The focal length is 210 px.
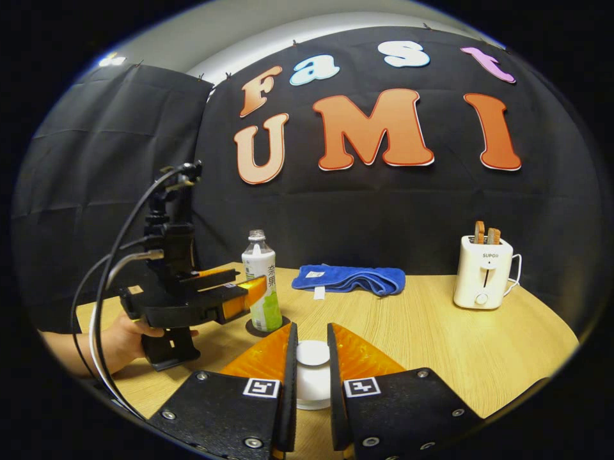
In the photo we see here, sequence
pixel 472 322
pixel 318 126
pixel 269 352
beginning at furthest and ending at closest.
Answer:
pixel 318 126 → pixel 472 322 → pixel 269 352

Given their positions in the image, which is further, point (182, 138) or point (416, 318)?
point (182, 138)

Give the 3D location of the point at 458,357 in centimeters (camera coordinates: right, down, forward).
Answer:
(21.7, 20.5, 17.2)

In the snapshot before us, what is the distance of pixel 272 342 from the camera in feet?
0.375

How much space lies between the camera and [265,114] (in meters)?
0.731

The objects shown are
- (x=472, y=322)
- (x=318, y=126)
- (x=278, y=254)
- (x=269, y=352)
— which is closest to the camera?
(x=269, y=352)

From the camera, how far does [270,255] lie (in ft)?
1.087

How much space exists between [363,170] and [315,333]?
50.6cm

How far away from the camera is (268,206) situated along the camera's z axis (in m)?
0.757

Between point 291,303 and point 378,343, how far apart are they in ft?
0.810

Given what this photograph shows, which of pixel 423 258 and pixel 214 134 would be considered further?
pixel 214 134

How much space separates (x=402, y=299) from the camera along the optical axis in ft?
1.371

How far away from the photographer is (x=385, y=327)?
31.3 centimetres

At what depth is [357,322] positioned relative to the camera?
0.345 meters

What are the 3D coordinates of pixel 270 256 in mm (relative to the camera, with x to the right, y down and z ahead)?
(-61, 50, 330)

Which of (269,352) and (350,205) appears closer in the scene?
(269,352)

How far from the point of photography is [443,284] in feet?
1.457

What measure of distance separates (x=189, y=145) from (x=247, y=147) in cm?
47.7

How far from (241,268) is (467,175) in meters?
0.865

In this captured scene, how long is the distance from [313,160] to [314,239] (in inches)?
12.12

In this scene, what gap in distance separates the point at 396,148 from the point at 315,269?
1.648 feet

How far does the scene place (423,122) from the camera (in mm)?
441

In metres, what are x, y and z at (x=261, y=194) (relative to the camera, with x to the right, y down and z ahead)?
(-0.178, -0.157, 0.767)
